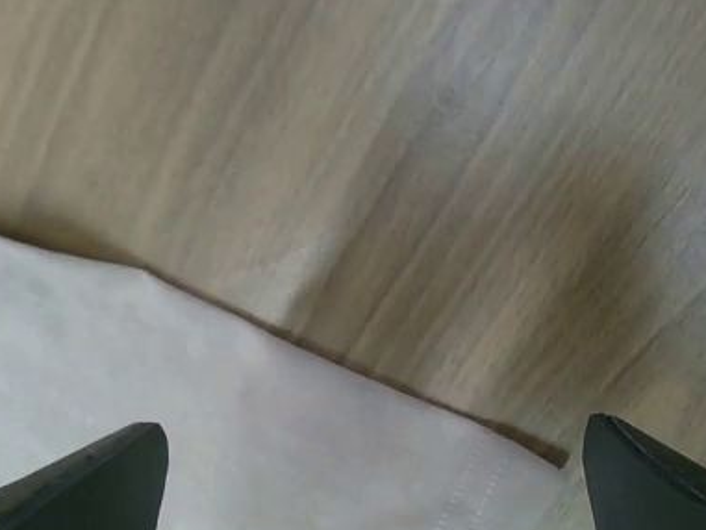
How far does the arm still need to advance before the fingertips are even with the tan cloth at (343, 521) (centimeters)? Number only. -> 0.9
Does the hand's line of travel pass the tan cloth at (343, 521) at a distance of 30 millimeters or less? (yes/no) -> No.
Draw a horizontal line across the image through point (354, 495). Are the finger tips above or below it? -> Above.
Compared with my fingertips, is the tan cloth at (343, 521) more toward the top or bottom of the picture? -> Bottom.
